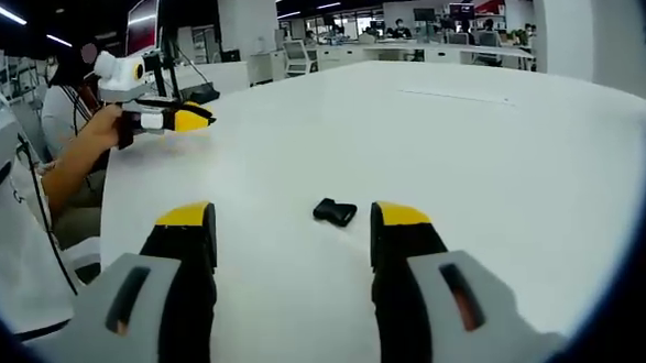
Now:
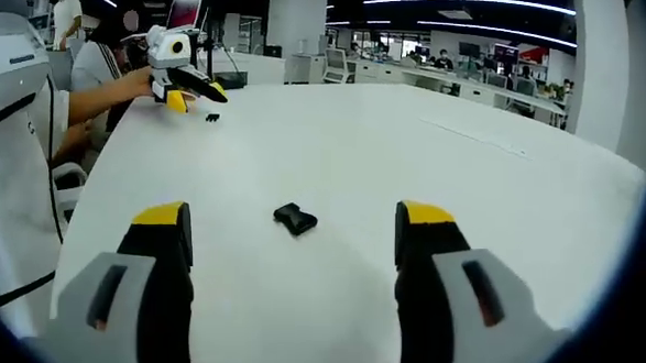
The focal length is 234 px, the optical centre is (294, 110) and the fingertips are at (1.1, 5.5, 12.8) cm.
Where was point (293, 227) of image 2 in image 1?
[338, 220]
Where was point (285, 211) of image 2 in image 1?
[323, 208]
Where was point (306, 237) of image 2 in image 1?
[351, 225]
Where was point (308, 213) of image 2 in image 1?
[345, 203]
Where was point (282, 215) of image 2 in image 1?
[321, 212]
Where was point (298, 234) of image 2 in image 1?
[345, 225]
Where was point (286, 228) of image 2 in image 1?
[331, 223]
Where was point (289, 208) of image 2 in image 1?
[325, 204]
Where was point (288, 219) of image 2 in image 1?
[331, 214]
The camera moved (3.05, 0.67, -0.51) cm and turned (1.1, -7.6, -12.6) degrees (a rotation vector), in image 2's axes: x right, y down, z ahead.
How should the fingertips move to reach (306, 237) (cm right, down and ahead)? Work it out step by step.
Same point in image 1: (351, 225)
Lens distortion: large, but it has little effect on this depth
Corrected for the turn = (351, 225) rotated by (-1.1, 7.6, 12.6) degrees = (357, 248)
Disparity in x = 357 - 306 = 51 px
Pixels from centre = 357 - 294 = 63 px
Depth = (focal length * move right - pixels from centre * move ahead) / disparity = (234 * 3.05 - 63 * (-0.51)) / 51 = (713.7 - (-32.13)) / 51 = 745.83 / 51 = 14.6 cm
Right of the camera: about 0.8 cm
Down from the camera: about 8.8 cm
From the fingertips = (right, down, depth) - fingertips = (0.8, 8.8, 14.6) - (1.1, 5.5, 12.8) = (-0.3, 3.3, 1.8) cm
Between the fingers? no
